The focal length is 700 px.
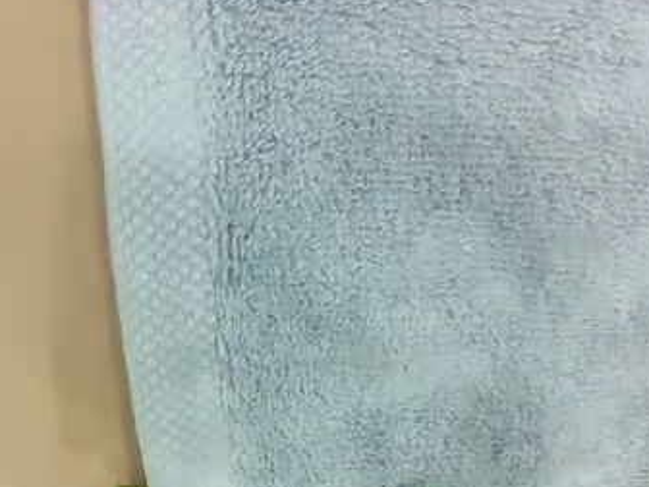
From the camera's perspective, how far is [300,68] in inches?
4.78

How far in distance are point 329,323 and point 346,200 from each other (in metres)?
0.024

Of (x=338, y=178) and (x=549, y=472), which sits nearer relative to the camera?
(x=338, y=178)

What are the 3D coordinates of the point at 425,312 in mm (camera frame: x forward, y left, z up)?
(135, -20, -13)

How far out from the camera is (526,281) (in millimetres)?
135

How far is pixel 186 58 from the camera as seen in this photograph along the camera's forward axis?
118 mm

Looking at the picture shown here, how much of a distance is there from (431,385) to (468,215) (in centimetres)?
3.6

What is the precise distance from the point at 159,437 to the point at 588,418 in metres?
0.093

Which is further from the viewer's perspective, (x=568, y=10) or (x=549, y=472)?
(x=549, y=472)

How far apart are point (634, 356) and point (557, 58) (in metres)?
0.066

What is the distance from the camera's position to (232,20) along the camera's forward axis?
0.118 m

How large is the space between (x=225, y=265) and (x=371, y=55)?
47 millimetres

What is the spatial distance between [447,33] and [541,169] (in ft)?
0.102

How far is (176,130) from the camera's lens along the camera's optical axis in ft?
0.397

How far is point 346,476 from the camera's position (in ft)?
0.467

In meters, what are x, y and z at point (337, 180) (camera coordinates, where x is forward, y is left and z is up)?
(0.127, -0.002, 0.011)

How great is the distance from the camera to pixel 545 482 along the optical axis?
14.8 cm

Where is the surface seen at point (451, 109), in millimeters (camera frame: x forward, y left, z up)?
(125, -23, 25)

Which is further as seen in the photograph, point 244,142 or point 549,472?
point 549,472

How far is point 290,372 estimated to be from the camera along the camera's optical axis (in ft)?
0.446

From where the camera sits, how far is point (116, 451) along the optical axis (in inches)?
5.36
